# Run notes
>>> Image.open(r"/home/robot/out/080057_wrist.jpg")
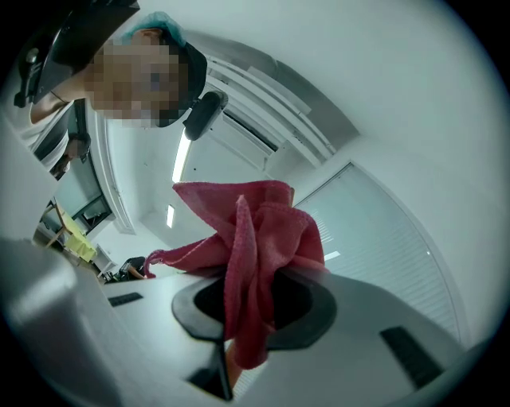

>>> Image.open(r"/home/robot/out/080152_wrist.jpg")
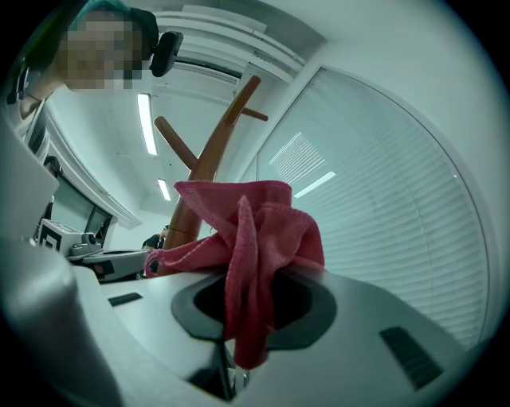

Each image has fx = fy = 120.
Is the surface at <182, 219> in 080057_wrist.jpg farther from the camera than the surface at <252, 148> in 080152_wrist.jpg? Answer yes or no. Yes.
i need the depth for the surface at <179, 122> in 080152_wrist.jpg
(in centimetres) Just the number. 169.3
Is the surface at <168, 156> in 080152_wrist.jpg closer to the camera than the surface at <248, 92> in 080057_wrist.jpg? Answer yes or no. No.
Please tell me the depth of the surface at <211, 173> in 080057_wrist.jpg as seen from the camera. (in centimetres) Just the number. 230.6
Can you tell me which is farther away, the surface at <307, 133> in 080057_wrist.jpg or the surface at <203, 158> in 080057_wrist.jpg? surface at <203, 158> in 080057_wrist.jpg
